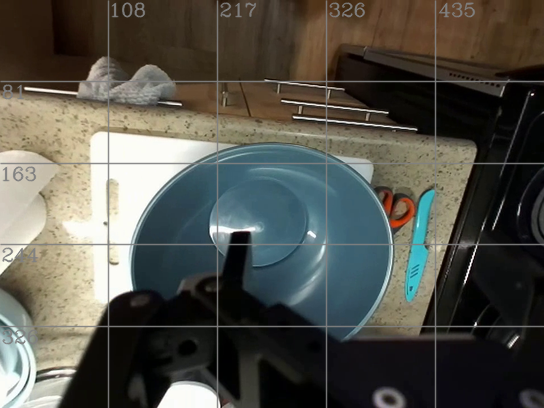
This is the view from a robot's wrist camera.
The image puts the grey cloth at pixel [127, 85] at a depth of 57.4 centimeters.
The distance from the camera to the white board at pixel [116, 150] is 52.2 centimeters.
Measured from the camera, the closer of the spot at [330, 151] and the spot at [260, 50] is the spot at [330, 151].
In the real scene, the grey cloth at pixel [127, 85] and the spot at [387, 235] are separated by 39.7 centimeters, point to point.
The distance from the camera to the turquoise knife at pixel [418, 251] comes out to 63.2 centimeters.
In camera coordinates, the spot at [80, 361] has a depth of 8.8 centimeters.
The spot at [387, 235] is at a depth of 46.9 centimeters.
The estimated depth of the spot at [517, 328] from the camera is 12.9 centimeters.
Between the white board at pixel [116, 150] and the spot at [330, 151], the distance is 27.3 centimeters.
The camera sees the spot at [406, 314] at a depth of 68.5 centimeters.
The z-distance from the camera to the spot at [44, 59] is 105.8 centimeters.
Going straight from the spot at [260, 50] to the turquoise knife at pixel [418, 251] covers 89.3 centimeters.
